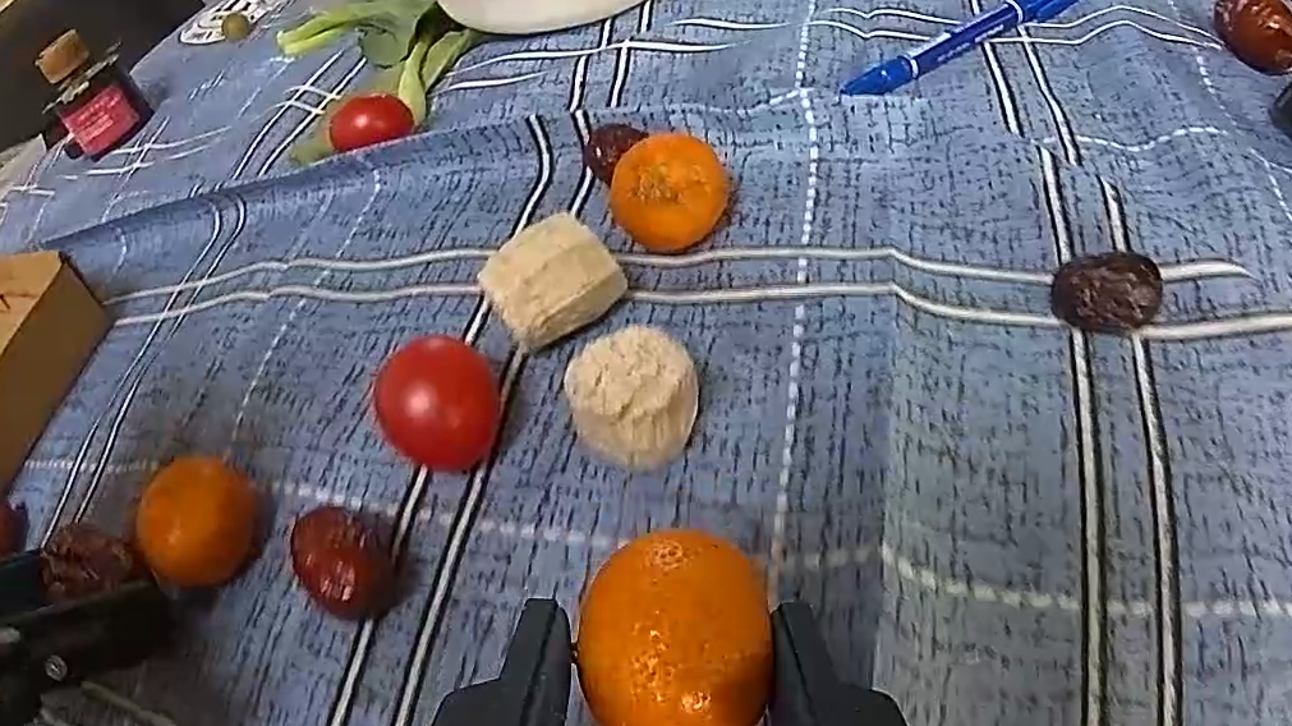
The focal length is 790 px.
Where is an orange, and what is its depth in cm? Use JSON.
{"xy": [674, 617], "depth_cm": 10.3}
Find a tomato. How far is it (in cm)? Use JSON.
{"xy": [432, 393], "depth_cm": 17.0}
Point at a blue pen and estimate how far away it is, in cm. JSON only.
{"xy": [1043, 0], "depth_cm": 25.0}
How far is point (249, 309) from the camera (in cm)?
24.3
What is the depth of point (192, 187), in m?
0.318
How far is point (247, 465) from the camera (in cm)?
20.0
